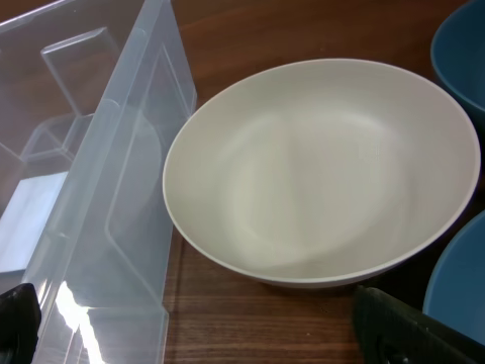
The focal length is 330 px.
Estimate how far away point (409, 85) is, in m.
0.236
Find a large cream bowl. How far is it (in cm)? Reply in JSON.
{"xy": [317, 173], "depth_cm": 26.1}
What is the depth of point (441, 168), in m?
0.202
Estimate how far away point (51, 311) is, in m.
0.125
